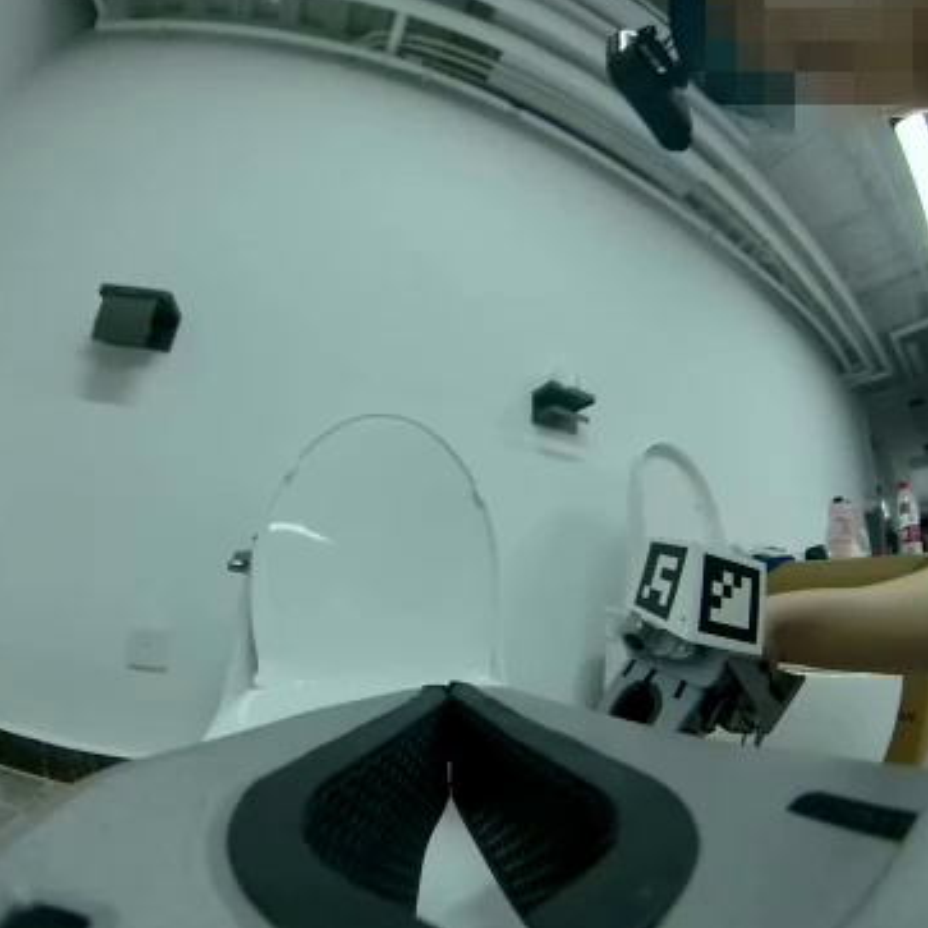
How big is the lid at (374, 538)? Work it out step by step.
True size ≈ 39.3 cm
Opposite edges: (374, 415), (374, 676)
Size in pixels = 676 − 415 = 261 px
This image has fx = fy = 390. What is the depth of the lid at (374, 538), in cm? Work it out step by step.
Distance from the camera = focal length × true size / size in pixels = 390 × 39.3 / 261 = 58.7 cm
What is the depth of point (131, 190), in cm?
74.3
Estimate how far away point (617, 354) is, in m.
1.255
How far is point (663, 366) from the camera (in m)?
1.351
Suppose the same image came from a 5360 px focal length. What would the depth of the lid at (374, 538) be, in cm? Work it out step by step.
Distance from the camera = focal length × true size / size in pixels = 5360 × 39.3 / 261 = 807.1 cm
